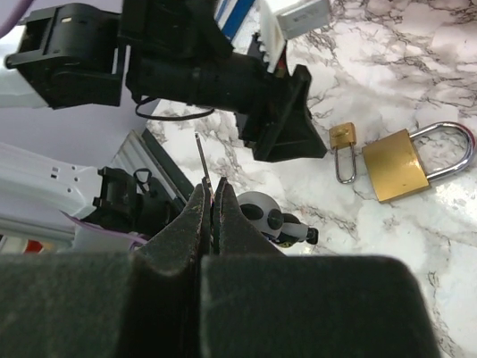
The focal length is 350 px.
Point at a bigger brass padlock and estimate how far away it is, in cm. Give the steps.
Location: (396, 172)
Edges: (413, 133), (430, 183)
Size in pixels = √((430 - 413)² + (183 - 133)²) = 53 px
Physical size ≈ 5.6 cm
Depth = focal length × physical size / size in pixels = 350 × 5.6 / 53 = 37.0 cm
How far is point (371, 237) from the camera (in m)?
0.36
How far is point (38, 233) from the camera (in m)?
0.79
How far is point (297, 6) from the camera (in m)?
0.26
